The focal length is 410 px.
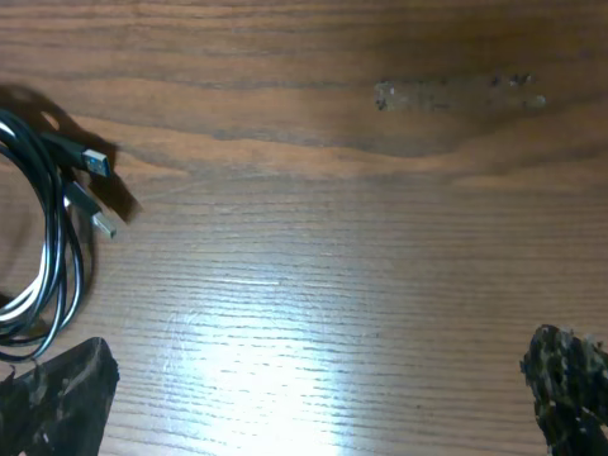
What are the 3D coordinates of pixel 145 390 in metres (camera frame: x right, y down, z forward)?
(-0.094, 0.096, 0.243)

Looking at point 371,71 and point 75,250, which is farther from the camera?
point 75,250

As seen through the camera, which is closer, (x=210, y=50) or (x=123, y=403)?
(x=210, y=50)

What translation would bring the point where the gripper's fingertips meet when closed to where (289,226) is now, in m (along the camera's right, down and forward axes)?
(-0.009, -0.035, 0.126)

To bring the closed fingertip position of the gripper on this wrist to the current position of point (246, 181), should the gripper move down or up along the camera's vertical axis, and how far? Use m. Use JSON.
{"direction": "up", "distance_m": 0.059}

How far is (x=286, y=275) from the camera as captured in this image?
8.81 inches

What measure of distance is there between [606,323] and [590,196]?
65 mm

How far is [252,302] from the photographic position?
0.228m

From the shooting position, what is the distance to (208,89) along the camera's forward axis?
0.715 ft

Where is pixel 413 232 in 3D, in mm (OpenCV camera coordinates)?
(57, 2, 212)

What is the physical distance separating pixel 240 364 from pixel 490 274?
0.144 m

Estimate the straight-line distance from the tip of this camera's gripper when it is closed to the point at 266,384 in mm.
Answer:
149

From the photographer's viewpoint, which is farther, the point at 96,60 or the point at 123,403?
the point at 123,403

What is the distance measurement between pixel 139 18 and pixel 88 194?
0.098m

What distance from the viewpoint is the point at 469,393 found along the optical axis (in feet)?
0.715

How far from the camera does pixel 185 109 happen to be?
22.1 cm

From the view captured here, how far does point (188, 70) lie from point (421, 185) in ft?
0.449

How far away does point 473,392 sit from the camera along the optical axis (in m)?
0.217

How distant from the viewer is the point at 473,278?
0.211m

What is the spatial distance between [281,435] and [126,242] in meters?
0.141

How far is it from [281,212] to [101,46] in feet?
0.438

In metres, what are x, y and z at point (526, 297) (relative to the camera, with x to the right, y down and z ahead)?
(0.114, 0.035, 0.209)

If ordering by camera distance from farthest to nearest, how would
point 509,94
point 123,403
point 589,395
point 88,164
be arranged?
point 123,403, point 88,164, point 509,94, point 589,395

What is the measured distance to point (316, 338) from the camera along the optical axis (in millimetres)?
226

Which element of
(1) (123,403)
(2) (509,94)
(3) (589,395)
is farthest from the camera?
(1) (123,403)

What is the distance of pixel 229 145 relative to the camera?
22.0 cm

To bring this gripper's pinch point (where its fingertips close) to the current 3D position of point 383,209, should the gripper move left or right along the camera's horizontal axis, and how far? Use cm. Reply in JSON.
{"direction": "right", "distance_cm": 4.0}
